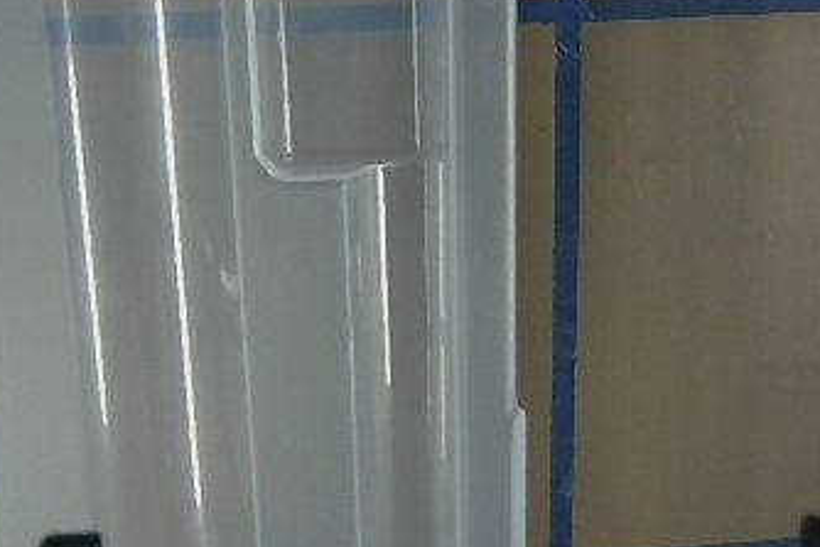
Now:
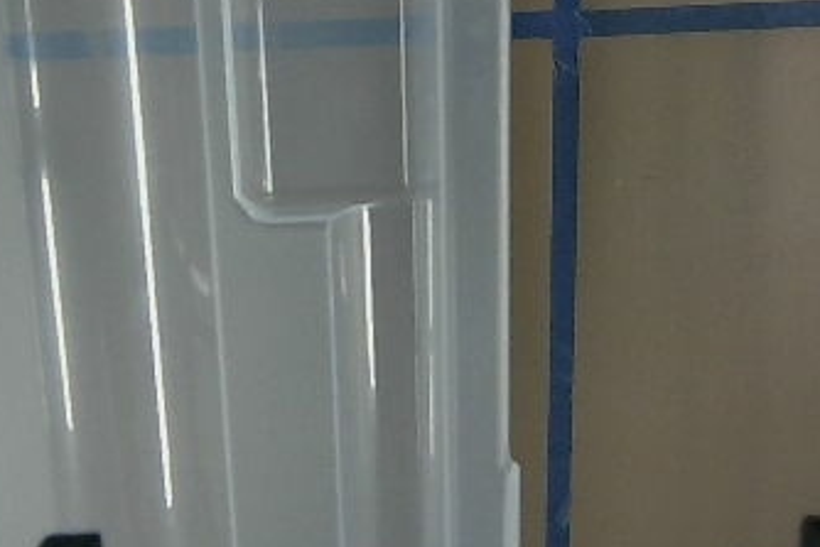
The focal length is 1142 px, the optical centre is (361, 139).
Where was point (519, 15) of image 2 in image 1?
[524, 0]
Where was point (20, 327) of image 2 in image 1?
[50, 293]
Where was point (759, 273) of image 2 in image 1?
[757, 249]
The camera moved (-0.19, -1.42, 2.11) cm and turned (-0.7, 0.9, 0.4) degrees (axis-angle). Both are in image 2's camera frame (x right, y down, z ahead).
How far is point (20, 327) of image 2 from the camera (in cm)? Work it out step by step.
In image 1: (50, 293)
Lens distortion: small
Without the rotation = (50, 293) rotated by (0.7, -0.9, -0.4) degrees = (32, 282)
Parallax in y = 282 - 327 = -45 px
Pixels from centre = 282 - 139 = 143 px
Depth = (focal length * move down - pixels from centre * move ahead) / parallax = (1142 * (-1.42) - 143 * 2.11) / (-45) = (-1621.64 - 301.73) / (-45) = -1923.37 / (-45) = 42.7 cm
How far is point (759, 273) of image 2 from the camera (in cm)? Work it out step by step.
In image 1: (757, 249)
Lens distortion: small
Without the rotation = (757, 249) rotated by (0.7, -0.9, -0.4) degrees = (737, 232)
Parallax in y = 232 - 273 = -41 px
Pixels from centre = 232 - 139 = 93 px
Depth = (focal length * move down - pixels from centre * move ahead) / parallax = (1142 * (-1.42) - 93 * 2.11) / (-41) = (-1621.64 - 196.23) / (-41) = -1817.87 / (-41) = 44.3 cm
